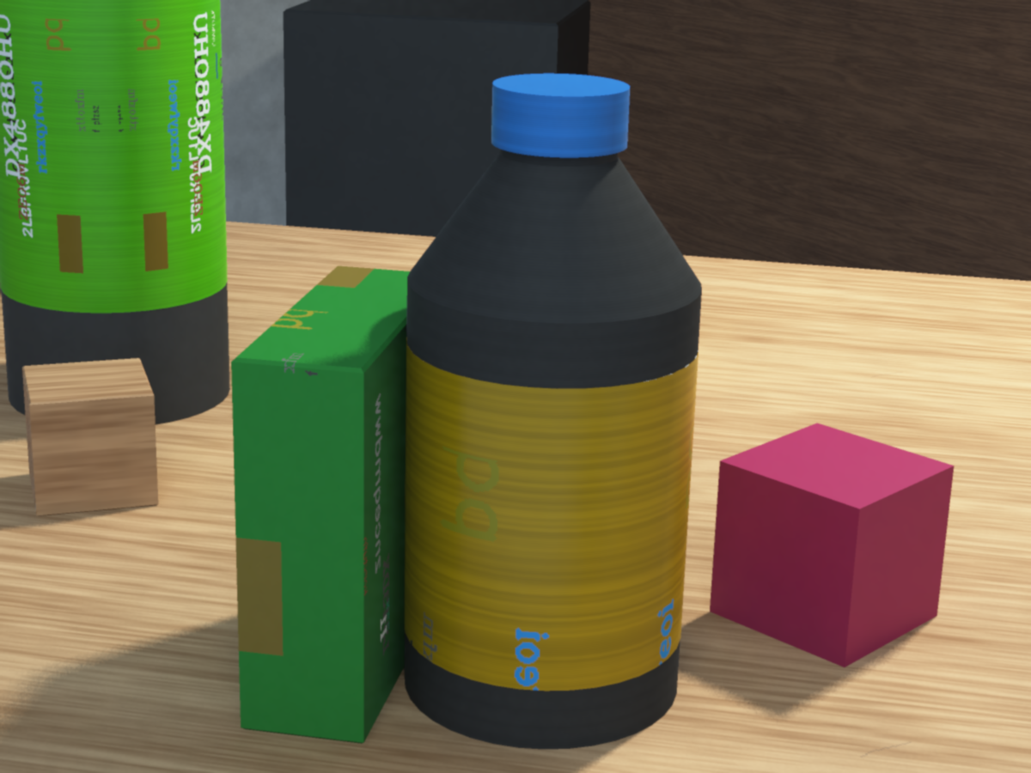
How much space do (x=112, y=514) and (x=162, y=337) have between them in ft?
0.274

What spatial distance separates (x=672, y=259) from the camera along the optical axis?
0.395m

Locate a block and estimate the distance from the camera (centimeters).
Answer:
(830, 541), 44.4 centimeters

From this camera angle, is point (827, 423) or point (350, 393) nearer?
point (350, 393)

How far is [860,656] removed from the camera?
45.4cm

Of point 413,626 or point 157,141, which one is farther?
point 157,141

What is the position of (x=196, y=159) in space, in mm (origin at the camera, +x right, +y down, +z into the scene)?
(-104, -74, 585)

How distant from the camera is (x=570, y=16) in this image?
285.2 cm

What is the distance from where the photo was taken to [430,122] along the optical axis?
2.826 meters

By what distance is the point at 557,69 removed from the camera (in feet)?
9.071

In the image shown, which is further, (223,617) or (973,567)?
(973,567)

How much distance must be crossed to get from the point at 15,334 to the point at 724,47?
301.3cm

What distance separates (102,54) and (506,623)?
25.5 centimetres

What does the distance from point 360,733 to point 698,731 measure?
0.078 metres

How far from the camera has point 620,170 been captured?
393 millimetres

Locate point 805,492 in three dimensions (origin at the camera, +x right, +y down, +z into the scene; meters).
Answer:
(0.072, 0.026, 0.446)

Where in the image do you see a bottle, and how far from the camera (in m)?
[549,435], 0.383 m

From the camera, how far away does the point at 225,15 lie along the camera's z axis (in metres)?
3.599

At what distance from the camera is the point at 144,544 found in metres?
0.509
